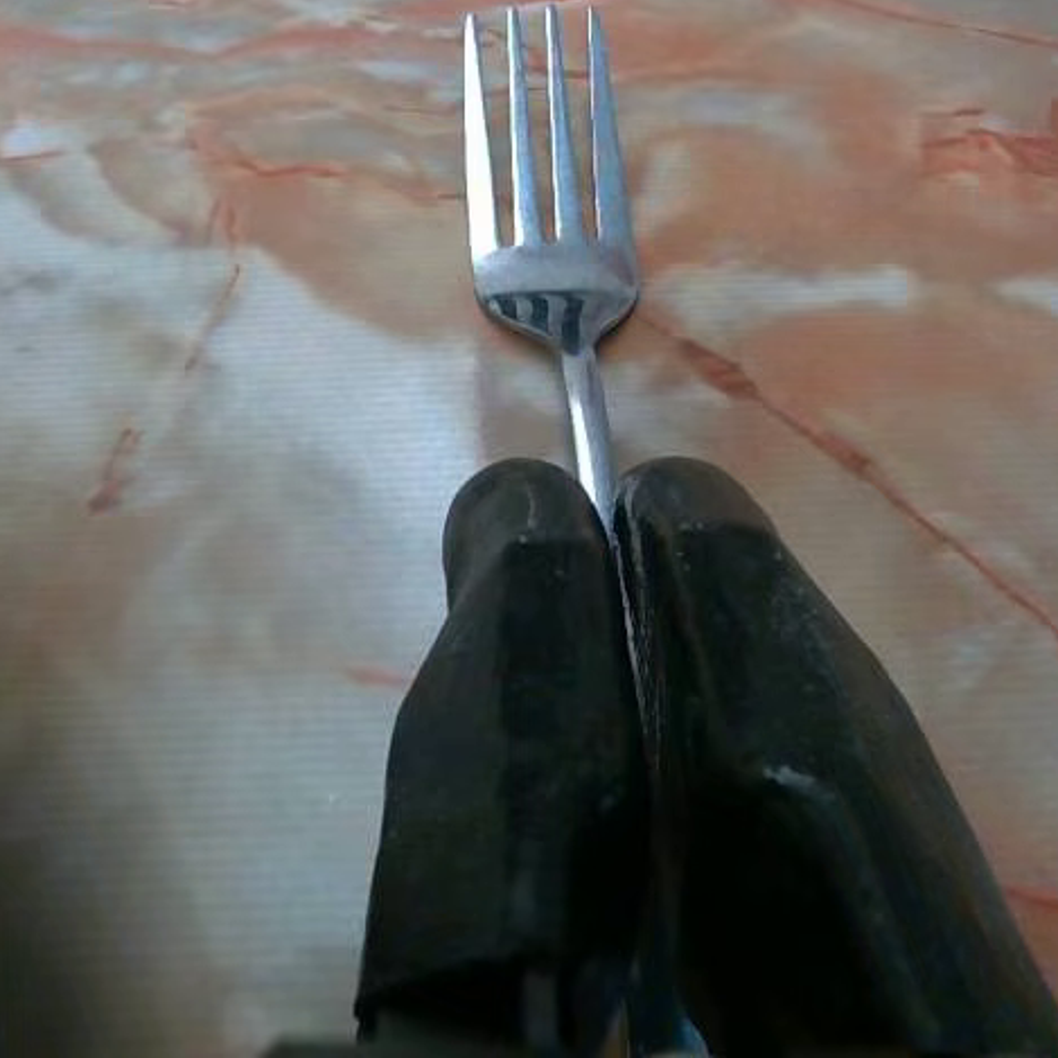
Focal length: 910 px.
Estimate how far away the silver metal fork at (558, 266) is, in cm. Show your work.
Actual size ~ 2.4 cm
Edge pixels: (473, 277), (635, 258)
Size in pixels = sqrt((635 - 473)**2 + (277 - 258)**2) = 163 px
Depth = focal length * actual size / size in pixels = 910 * 2.4 / 163 = 13.4 cm
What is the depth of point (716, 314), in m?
0.130
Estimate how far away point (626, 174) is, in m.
0.143
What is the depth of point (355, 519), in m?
0.111
